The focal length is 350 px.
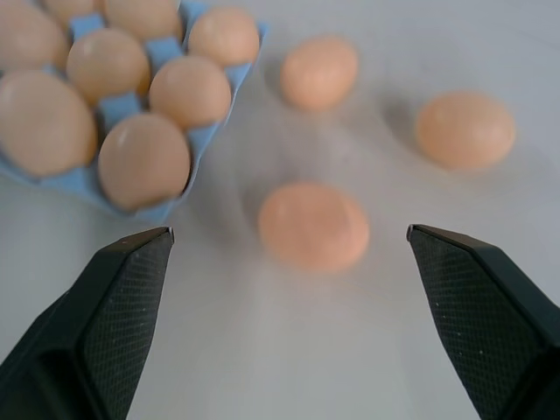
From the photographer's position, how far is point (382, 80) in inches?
8.34

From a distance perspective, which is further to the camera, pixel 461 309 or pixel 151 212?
pixel 151 212

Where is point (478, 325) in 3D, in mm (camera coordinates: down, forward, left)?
(24, 70, -41)

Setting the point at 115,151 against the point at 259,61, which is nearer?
the point at 115,151

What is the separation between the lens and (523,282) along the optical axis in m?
0.07

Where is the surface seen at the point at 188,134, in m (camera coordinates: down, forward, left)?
(-0.038, 0.173, 0.044)

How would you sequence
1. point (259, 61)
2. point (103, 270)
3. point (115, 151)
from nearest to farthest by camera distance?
point (103, 270) → point (115, 151) → point (259, 61)

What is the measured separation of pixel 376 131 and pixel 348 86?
3.1cm

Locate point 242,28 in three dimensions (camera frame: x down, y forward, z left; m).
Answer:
(-0.100, 0.190, 0.018)

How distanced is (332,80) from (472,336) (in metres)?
0.15

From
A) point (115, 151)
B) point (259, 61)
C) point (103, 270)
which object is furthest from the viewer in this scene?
point (259, 61)

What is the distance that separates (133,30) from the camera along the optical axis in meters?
0.20

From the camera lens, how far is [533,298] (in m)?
0.06

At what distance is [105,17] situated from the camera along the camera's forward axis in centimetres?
19.9

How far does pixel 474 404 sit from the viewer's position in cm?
7.1

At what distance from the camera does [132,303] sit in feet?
0.24

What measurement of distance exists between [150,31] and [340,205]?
151mm

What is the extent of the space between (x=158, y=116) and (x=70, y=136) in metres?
0.04

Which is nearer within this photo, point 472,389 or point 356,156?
point 472,389

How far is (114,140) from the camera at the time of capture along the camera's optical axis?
0.15 metres

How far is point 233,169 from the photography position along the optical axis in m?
0.19

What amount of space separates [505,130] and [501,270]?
0.12m
